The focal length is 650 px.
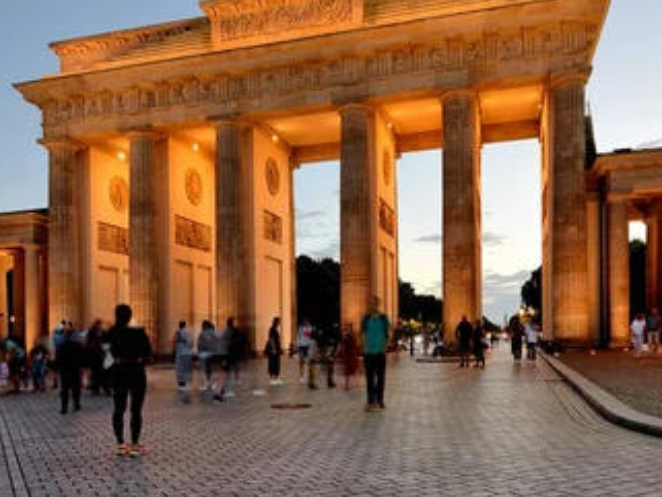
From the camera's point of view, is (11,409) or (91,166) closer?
(11,409)

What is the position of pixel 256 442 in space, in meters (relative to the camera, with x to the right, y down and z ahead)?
(-0.95, 2.47, 8.50)

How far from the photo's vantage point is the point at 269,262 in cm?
3448

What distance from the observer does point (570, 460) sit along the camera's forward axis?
6.77m

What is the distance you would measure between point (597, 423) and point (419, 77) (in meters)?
21.2

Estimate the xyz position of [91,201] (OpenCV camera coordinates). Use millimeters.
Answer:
(-12350, -2498, 33973)

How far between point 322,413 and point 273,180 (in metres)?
24.9

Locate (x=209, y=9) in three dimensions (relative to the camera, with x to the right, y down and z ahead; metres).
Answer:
(-5.85, -11.56, 31.17)

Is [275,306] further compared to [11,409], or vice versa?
[275,306]

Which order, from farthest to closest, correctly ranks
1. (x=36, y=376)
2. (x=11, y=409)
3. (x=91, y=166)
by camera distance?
(x=91, y=166), (x=36, y=376), (x=11, y=409)

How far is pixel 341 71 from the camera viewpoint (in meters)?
28.9

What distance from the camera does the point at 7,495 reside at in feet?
20.3

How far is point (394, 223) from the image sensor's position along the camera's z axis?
125 feet

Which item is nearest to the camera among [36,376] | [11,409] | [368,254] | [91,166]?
[11,409]

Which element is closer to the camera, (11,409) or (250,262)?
(11,409)

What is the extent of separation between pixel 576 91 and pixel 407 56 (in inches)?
283

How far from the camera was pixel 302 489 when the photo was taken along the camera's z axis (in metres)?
5.98

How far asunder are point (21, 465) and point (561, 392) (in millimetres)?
9550

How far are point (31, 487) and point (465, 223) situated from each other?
2231cm

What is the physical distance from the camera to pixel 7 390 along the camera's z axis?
1868 cm

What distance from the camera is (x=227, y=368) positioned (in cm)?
1445

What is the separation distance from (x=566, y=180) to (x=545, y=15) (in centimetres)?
674

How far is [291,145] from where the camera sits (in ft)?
124
